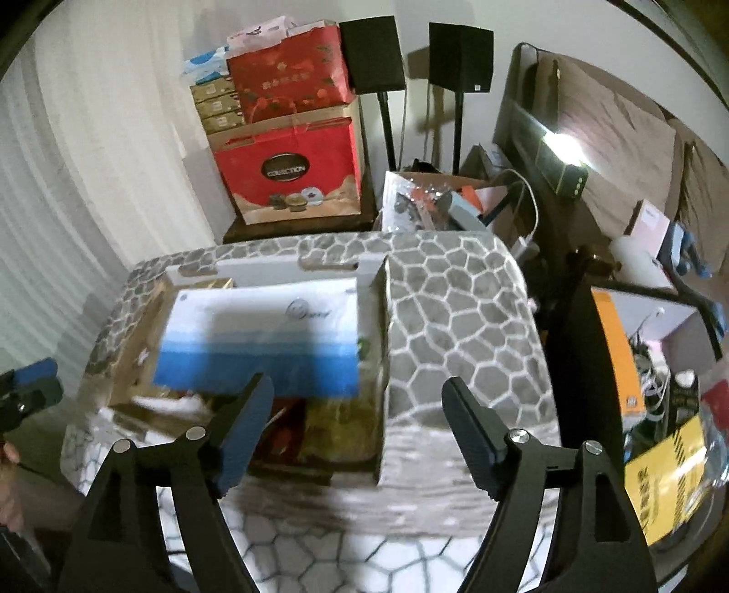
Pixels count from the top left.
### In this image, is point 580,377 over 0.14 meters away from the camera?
yes

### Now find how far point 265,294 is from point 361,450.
0.148 meters

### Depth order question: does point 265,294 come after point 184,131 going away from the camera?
no

